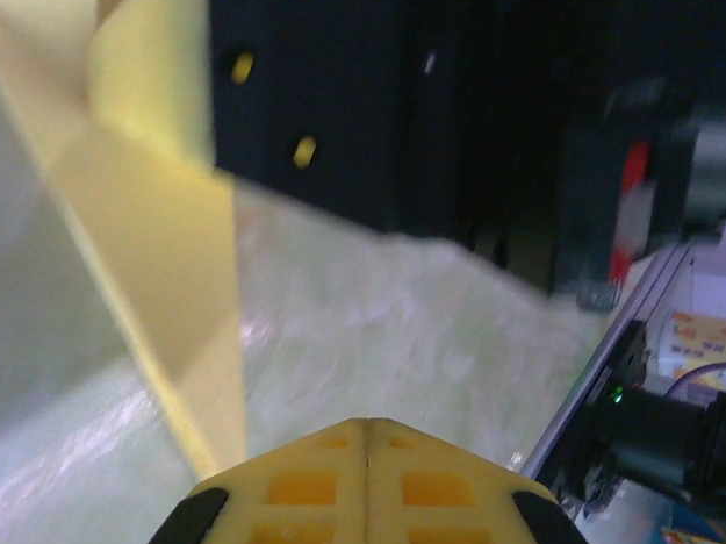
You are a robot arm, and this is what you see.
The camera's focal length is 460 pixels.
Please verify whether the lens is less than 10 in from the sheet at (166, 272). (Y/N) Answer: Y.
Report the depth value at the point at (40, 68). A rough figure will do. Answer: Estimated at 9 cm.
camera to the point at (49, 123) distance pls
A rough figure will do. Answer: Looks like 9 cm.
